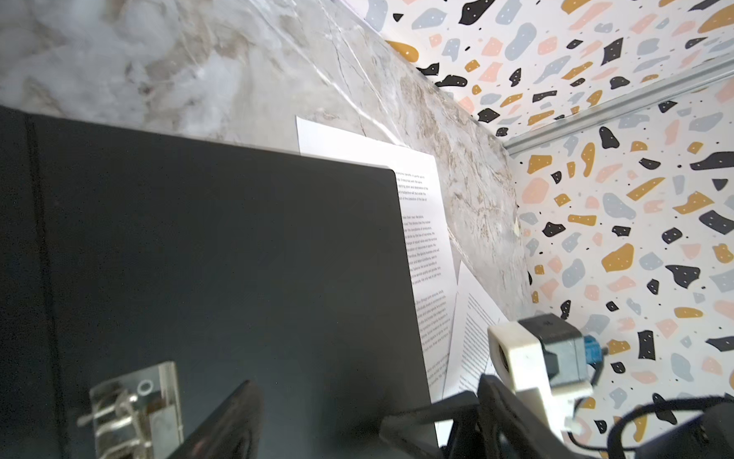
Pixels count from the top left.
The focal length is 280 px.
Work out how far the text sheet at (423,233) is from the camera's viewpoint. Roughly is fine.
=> That's 312 millimetres.
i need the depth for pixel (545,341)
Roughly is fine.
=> Roughly 158 millimetres.
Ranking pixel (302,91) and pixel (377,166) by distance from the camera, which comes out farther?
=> Probably pixel (377,166).
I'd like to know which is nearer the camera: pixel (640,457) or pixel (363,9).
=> The nearer one is pixel (640,457).
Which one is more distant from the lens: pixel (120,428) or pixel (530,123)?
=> My answer is pixel (530,123).
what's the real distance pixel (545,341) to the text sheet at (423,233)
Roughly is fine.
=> About 168 millimetres apart.
